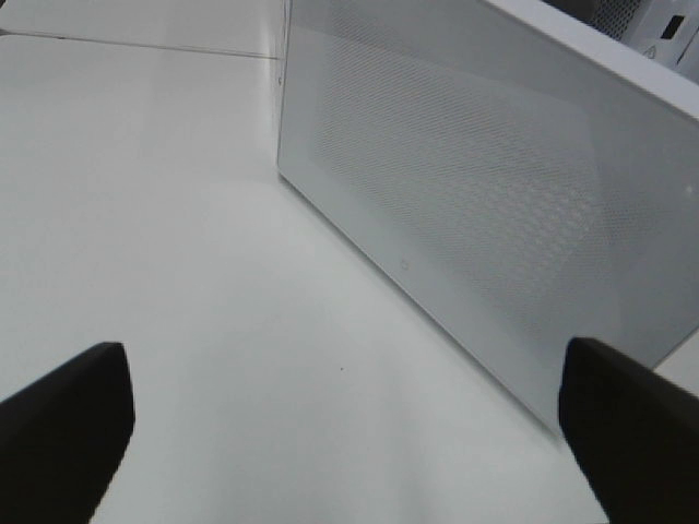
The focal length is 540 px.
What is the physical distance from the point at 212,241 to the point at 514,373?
0.276 metres

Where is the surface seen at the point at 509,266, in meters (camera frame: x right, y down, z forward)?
(0.109, 0.019, 0.364)

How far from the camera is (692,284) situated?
10.88 inches

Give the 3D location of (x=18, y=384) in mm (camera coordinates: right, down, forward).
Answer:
(-225, 100, 372)

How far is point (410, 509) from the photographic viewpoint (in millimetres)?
351

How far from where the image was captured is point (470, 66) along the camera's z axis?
0.324 meters

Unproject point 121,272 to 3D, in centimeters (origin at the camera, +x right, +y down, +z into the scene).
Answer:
(-18.6, 2.8, 44.7)

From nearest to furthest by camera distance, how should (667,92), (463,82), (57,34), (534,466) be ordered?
(667,92), (463,82), (534,466), (57,34)

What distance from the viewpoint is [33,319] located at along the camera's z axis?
40.8 centimetres

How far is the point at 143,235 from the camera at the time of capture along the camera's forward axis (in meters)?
0.477

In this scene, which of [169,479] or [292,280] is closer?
[169,479]

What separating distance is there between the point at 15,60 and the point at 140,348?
0.430 metres

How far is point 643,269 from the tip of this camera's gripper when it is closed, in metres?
0.235

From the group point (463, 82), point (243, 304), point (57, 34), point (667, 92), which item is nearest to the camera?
point (667, 92)

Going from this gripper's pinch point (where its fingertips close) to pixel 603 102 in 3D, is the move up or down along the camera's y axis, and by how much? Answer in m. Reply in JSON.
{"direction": "up", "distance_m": 0.100}

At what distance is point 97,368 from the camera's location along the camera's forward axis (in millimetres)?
104

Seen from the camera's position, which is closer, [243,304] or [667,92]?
[667,92]

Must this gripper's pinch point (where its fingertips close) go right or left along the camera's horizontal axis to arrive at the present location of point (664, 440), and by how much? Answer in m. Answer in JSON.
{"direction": "right", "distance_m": 0.051}

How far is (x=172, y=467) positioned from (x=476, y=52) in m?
0.319

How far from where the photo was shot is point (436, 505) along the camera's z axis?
35.5 cm

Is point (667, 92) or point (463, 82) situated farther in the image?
point (463, 82)

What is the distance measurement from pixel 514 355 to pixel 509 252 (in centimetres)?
8.5

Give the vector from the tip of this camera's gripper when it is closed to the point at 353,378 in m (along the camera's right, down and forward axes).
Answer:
(0.004, 0.075, 0.288)

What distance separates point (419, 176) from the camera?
15.53 inches

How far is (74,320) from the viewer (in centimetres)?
41.2

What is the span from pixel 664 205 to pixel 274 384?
0.903ft

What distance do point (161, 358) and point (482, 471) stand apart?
0.242 meters
